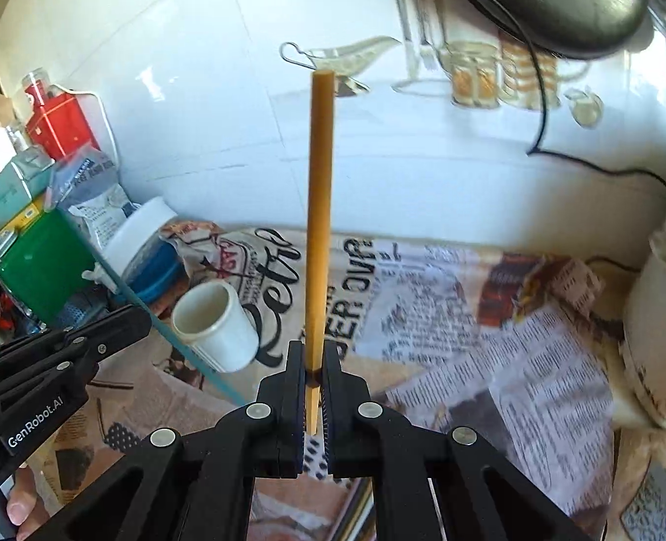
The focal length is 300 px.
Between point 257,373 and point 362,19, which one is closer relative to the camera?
point 362,19

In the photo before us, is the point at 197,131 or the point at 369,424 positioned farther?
the point at 197,131

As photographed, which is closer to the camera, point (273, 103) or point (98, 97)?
point (273, 103)

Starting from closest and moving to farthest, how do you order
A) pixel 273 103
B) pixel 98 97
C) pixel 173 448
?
pixel 173 448 < pixel 273 103 < pixel 98 97

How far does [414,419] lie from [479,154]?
0.306m

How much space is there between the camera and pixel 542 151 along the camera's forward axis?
26.9cm

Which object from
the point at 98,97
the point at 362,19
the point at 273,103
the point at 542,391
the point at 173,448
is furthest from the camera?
the point at 98,97

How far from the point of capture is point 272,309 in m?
0.439

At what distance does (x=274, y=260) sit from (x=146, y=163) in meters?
0.312

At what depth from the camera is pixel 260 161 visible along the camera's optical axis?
408 millimetres

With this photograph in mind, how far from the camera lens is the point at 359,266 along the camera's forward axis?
468 millimetres

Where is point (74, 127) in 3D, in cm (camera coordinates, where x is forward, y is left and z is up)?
(38.5, 50.3, 29.2)

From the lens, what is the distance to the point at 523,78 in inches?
8.75

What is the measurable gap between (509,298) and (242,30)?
1.602 feet

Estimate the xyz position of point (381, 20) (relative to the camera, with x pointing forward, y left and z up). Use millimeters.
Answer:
(229, -56, 254)

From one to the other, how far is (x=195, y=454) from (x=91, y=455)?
1.496 ft

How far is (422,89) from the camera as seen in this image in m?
0.275

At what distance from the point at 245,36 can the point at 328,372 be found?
37.1cm

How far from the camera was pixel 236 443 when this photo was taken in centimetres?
6.2

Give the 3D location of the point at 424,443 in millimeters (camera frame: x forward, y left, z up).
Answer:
(68, -25, -45)

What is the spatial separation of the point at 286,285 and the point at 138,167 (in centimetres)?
37.7

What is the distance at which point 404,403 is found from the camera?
0.307 meters

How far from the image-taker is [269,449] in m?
0.066
